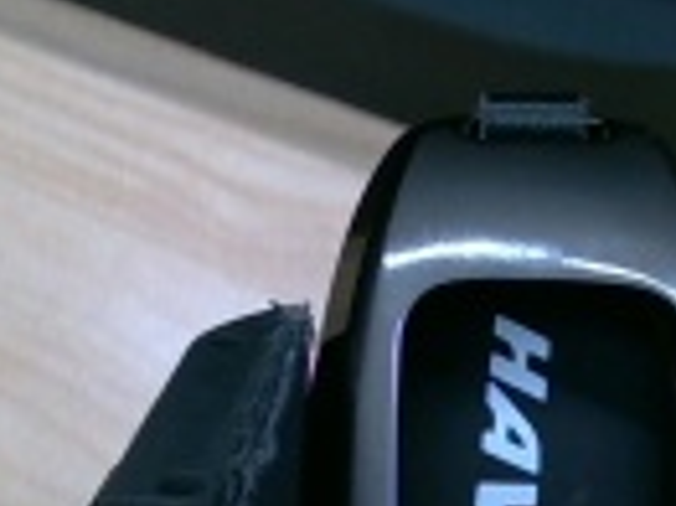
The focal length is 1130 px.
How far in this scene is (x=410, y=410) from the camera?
0.088 m

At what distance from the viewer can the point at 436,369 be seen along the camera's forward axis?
89 millimetres

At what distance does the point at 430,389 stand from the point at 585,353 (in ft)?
0.042

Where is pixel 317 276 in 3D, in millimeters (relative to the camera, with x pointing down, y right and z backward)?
(5, -3, -205)

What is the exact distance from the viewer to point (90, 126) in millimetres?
232

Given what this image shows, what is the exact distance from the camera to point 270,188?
219 mm

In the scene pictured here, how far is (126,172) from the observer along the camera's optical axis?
0.223m

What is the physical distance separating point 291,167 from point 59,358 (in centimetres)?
5.8

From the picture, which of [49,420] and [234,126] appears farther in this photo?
[234,126]

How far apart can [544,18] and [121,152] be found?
9.3cm

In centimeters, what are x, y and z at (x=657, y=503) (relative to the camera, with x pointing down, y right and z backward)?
(2.0, 2.5, -8.5)

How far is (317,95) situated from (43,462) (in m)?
0.094

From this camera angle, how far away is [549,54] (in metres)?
0.196

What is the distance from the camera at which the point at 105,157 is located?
0.226 metres

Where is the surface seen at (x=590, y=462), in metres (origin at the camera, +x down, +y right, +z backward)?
(0.017, 0.020, -0.086)

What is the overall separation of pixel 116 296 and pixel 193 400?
0.404 ft

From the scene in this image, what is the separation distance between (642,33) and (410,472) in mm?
176

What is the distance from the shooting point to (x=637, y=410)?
3.44 inches

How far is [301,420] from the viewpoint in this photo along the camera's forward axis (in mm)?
92
